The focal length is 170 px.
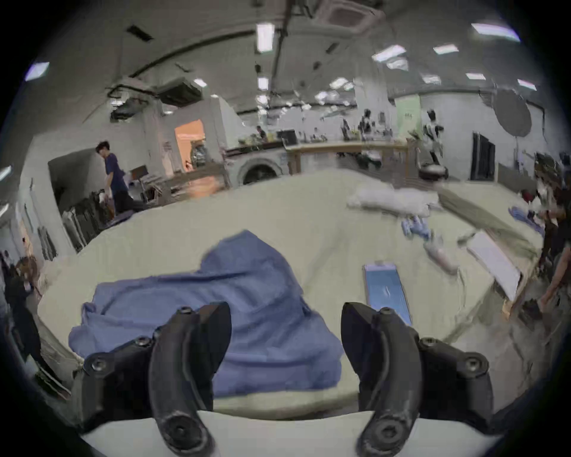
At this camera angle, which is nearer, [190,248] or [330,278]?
[330,278]

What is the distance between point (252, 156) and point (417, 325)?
1.650 metres

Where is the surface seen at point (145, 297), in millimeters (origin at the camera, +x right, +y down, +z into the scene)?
(-346, 171, 303)

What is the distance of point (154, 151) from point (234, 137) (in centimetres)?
344.4

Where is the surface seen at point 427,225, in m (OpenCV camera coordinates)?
(0.432, -0.010, 0.398)

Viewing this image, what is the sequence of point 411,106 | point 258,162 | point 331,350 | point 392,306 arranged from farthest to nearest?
point 411,106, point 258,162, point 392,306, point 331,350

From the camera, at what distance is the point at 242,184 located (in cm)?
162.9

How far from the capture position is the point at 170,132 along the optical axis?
15.979 ft

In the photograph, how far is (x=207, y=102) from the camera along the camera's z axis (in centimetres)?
472.5

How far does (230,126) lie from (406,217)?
7399mm

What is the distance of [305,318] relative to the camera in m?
0.243

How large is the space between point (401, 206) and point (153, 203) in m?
5.725

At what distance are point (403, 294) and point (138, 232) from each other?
1.081 meters

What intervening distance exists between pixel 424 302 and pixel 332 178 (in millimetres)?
884

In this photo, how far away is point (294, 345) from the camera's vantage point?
0.691 feet

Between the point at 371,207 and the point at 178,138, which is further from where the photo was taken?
the point at 178,138

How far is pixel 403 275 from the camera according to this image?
283 millimetres

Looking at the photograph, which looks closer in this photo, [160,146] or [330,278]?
[330,278]

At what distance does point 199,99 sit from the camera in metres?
4.576

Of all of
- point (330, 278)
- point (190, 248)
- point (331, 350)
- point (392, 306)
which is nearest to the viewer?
point (331, 350)

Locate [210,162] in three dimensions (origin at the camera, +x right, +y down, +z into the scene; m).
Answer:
(-0.846, -0.743, 1.691)

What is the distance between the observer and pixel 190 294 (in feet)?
1.033

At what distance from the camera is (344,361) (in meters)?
0.183
